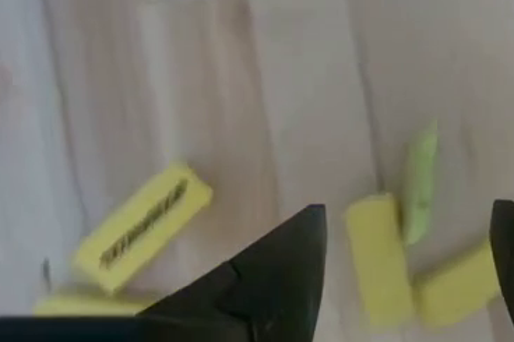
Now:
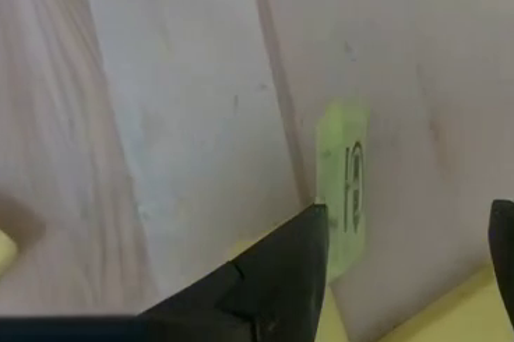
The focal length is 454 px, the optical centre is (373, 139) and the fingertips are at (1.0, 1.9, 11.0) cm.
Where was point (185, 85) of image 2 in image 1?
[311, 109]
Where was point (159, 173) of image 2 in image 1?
[292, 161]
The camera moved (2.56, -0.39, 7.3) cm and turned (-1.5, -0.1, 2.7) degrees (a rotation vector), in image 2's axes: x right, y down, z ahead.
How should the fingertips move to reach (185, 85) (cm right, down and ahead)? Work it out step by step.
Match in image 1: (311, 109)
Lens distortion: small
Without the rotation = (311, 109) rotated by (1.5, 0.1, -2.7) degrees = (310, 100)
Disparity in x = 310 - 185 = 125 px
Pixels from centre = 310 - 373 = -63 px
Depth = (focal length * move right - pixels from centre * move ahead) / disparity = (454 * 2.56 - (-63) * 7.3) / 125 = (1162.24 - (-459.9)) / 125 = 1622.14 / 125 = 13.0 cm
Right of the camera = (x - centre x) * depth / focal length = (185 - 373) * 13.0 / 454 = -5.4 cm
Down from the camera = (y - centre y) * depth / focal length = (85 - 139) * 13.0 / 454 = -1.5 cm
From the fingertips = (right, down, depth) - fingertips = (-5.4, -1.5, 13.0) - (1.0, 1.9, 11.0) = (-6.4, -3.4, 2.0) cm
If I closed now, would that point be between the fingertips? no
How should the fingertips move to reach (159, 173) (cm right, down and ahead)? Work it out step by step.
Match in image 1: (292, 161)
Lens distortion: small
Without the rotation = (292, 161) rotated by (1.5, 0.1, -2.7) degrees = (294, 153)
Disparity in x = 294 - 159 = 135 px
Pixels from centre = 294 - 373 = -79 px
Depth = (focal length * move right - pixels from centre * move ahead) / disparity = (454 * 2.56 - (-79) * 7.3) / 135 = (1162.24 - (-576.7)) / 135 = 1738.94 / 135 = 12.9 cm
Right of the camera = (x - centre x) * depth / focal length = (159 - 373) * 12.9 / 454 = -6.1 cm
Down from the camera = (y - centre y) * depth / focal length = (173 - 139) * 12.9 / 454 = 1.0 cm
From the fingertips = (right, down, depth) - fingertips = (-6.1, 1.0, 12.9) - (1.0, 1.9, 11.0) = (-7.1, -0.9, 1.9) cm
If I closed now, would that point be between the fingertips? no
